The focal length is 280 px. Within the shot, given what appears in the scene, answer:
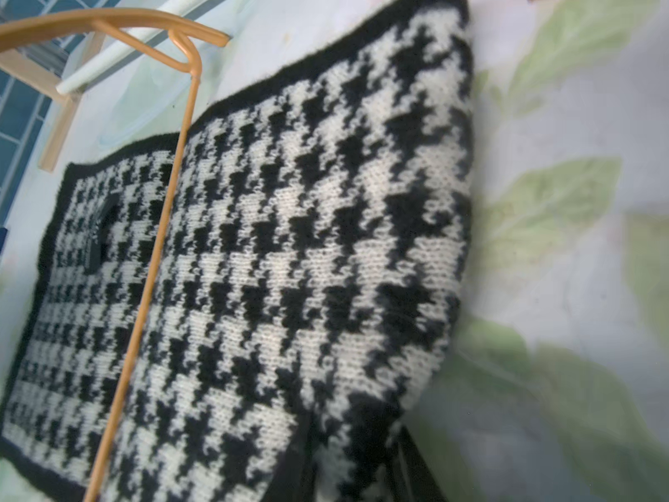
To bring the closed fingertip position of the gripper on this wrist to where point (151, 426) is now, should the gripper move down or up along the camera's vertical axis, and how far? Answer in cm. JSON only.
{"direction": "down", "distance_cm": 2.6}

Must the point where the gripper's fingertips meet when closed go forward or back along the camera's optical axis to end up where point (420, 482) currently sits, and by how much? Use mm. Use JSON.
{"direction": "back", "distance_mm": 31}

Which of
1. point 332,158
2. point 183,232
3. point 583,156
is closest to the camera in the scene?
point 583,156

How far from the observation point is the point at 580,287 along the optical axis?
0.08 meters

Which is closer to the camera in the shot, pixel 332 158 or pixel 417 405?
pixel 417 405

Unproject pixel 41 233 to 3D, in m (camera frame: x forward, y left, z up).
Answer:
(0.381, 0.382, 0.021)

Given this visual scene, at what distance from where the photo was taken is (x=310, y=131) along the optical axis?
13.6 cm

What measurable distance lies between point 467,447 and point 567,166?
9.2cm

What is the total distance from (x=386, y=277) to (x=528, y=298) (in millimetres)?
45

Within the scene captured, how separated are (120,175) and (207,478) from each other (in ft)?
0.72

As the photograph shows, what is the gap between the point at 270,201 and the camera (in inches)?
5.34

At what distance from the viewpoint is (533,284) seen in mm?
89

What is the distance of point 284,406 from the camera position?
0.10m

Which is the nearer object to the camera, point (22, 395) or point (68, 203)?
point (22, 395)

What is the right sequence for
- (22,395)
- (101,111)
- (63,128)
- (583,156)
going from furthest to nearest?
(63,128) → (101,111) → (22,395) → (583,156)

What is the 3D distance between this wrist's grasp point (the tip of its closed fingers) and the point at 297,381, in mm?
21

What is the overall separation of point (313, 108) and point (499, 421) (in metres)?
0.14

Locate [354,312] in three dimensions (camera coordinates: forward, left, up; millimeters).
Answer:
(97, -7, -20)

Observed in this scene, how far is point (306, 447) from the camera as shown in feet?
0.24

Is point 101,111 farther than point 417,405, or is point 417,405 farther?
point 101,111

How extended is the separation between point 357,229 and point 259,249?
5.0cm

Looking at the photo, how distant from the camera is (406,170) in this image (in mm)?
101

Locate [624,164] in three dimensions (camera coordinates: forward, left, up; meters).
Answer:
(0.086, -0.091, 0.025)

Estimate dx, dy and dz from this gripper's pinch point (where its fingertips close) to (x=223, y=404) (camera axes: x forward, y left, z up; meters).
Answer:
(0.024, 0.050, -0.006)

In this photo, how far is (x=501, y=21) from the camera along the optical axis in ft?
0.40

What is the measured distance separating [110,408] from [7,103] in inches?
26.56

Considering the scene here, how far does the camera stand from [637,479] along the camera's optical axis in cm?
6.6
